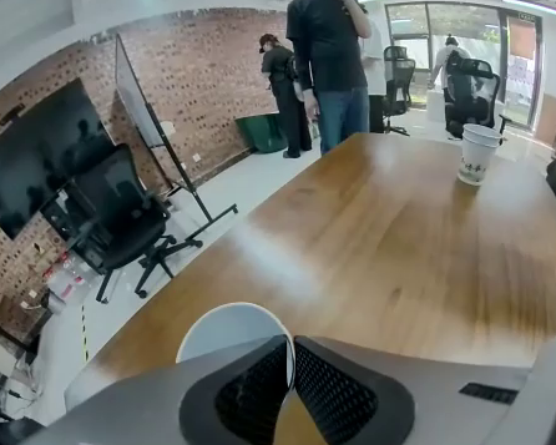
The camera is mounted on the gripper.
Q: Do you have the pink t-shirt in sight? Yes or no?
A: No.
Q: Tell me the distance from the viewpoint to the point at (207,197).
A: 2.26 m.
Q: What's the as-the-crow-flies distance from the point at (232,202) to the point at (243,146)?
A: 1.48 m.
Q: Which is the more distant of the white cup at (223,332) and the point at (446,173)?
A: The point at (446,173).
